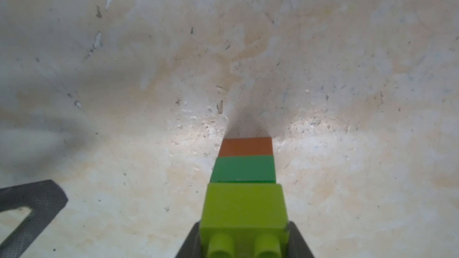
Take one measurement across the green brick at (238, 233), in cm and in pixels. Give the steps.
Real size ~ 2.9 cm
Edges: (199, 233), (288, 233)
Size in pixels = 288 - 199 = 89 px
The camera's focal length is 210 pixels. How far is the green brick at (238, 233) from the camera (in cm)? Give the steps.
Depth = focal length * real size / size in pixels = 210 * 2.9 / 89 = 6.8 cm
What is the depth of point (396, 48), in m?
0.11
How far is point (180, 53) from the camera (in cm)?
12.0
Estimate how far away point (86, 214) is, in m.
0.17
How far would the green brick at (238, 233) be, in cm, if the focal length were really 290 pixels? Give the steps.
Depth = focal length * real size / size in pixels = 290 * 2.9 / 89 = 9.4 cm
